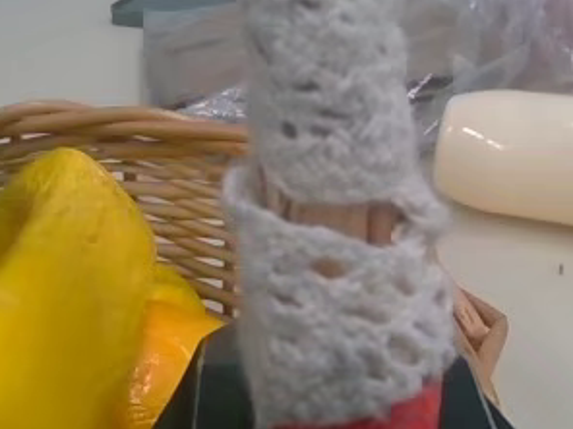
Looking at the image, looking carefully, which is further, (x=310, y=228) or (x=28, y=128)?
(x=28, y=128)

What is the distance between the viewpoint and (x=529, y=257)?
343 mm

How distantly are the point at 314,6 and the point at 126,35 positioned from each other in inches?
21.95

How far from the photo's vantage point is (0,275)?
147 millimetres

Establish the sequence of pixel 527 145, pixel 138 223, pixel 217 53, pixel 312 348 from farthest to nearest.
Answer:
pixel 217 53 > pixel 527 145 > pixel 138 223 > pixel 312 348

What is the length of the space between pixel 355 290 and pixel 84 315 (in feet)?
0.351

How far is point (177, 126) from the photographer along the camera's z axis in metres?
0.239

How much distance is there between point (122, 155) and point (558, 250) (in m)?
0.204

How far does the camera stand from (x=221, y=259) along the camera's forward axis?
258 millimetres

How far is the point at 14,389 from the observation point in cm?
13.0

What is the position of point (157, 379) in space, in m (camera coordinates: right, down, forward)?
(-0.030, 0.039, 0.177)

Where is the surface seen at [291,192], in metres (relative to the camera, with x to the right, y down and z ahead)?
(0.000, -0.002, 0.059)

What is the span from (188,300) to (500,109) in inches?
7.80

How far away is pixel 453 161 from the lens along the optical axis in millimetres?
359

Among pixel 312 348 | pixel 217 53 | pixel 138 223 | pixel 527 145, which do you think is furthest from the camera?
pixel 217 53

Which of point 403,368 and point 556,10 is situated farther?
point 556,10

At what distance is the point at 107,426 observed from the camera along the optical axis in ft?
0.509

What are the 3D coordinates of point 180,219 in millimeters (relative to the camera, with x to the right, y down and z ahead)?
(-35, 2, 255)

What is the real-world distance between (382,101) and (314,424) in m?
0.025

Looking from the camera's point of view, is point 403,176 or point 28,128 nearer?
point 403,176

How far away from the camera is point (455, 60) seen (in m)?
0.456

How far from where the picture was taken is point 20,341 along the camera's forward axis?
5.36 inches

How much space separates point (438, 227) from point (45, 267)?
10.9cm
